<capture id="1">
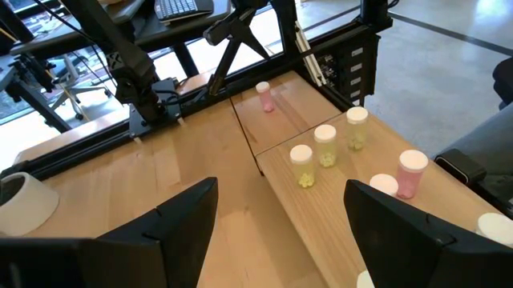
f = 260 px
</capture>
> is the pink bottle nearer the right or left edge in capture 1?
Right.
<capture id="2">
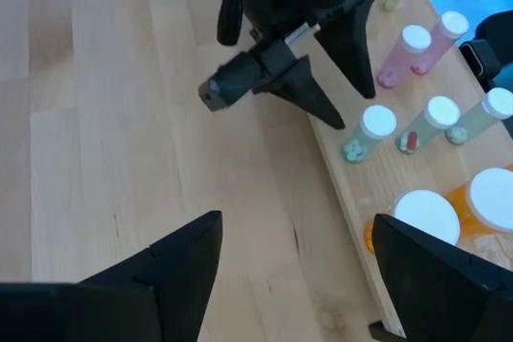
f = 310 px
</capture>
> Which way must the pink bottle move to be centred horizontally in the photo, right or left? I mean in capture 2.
Left.
